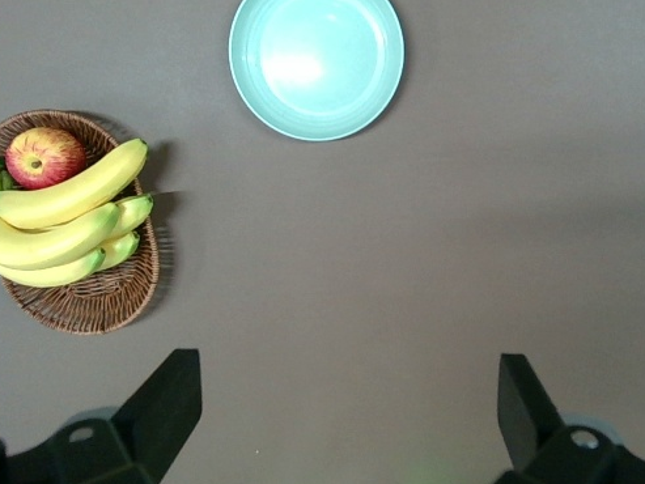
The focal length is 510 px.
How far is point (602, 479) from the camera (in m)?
0.09
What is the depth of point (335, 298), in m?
0.65
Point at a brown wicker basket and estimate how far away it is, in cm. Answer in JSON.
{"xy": [104, 302], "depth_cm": 64.4}
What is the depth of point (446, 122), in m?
0.61
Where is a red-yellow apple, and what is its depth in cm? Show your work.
Pixel: (45, 156)
Edges: (35, 127), (54, 183)
Apparent size = sqrt((54 - 35)^2 + (183 - 127)^2) = 59 px
Physical size ≈ 6.4 cm
Distance = focal length * physical size / apparent size = 510 * 6.4 / 59 = 55.3 cm
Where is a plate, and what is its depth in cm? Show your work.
Pixel: (315, 34)
Edges: (229, 51), (403, 51)
Apparent size = 403 - 229 = 174 px
Physical size ≈ 19.8 cm
Distance = focal length * physical size / apparent size = 510 * 19.8 / 174 = 58.0 cm
